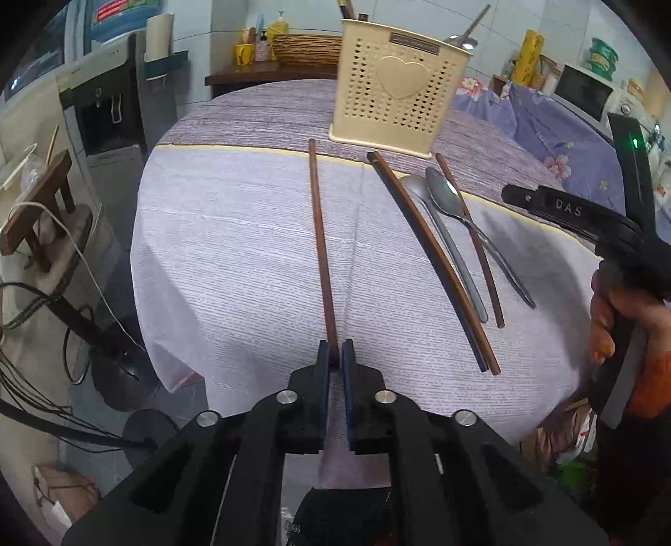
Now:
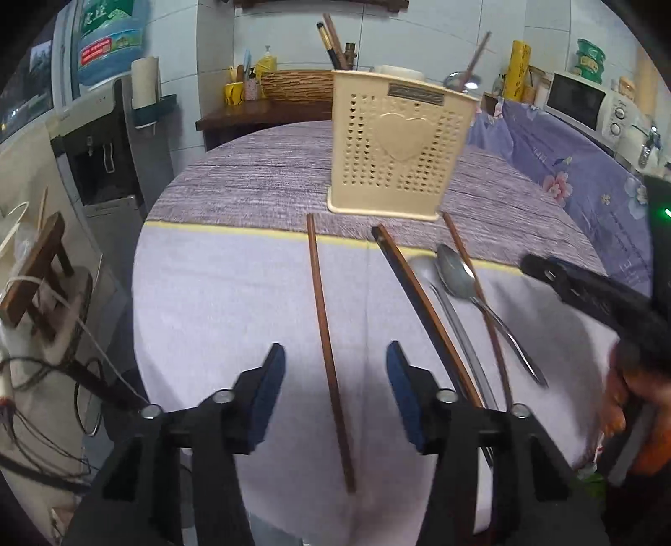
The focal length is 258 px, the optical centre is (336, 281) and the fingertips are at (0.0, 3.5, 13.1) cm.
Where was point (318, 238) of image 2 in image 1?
[318, 156]
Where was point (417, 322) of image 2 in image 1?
[406, 225]
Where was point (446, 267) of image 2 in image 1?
[434, 186]
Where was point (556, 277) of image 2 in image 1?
[533, 197]
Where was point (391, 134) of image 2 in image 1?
[390, 74]
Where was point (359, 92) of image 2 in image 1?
[364, 37]
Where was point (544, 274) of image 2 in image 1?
[524, 198]
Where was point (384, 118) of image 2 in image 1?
[385, 60]
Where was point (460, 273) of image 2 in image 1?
[446, 192]
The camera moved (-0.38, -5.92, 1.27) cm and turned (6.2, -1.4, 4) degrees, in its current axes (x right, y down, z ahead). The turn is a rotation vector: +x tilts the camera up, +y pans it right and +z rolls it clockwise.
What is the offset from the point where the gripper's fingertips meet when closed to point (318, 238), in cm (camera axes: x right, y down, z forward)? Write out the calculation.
Match in image 1: (318, 156)
Lens distortion: too large to triangulate
Estimated depth ~ 24.7 cm
Right of the camera = (x - centre x) * depth / focal length = (318 - 336) * 24.7 / 258 = -1.7 cm
Down from the camera = (y - centre y) * depth / focal length = (238 - 281) * 24.7 / 258 = -4.1 cm
From the fingertips = (right, down, depth) - fingertips = (-1.7, -4.1, 24.7) - (0.0, 3.5, 13.1) = (-1.7, -7.6, 11.6) cm
Between the fingers? no
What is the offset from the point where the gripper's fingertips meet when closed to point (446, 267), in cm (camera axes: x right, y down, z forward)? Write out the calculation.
Match in image 1: (434, 186)
Lens distortion: too large to triangulate
Estimated depth ~ 21.2 cm
Right of the camera ~ 9.7 cm
Down from the camera ~ -1.2 cm
From the fingertips = (right, down, depth) - fingertips = (9.7, -1.2, 21.2) - (0.0, 3.5, 13.1) = (9.7, -4.7, 8.1) cm
Between the fingers? no
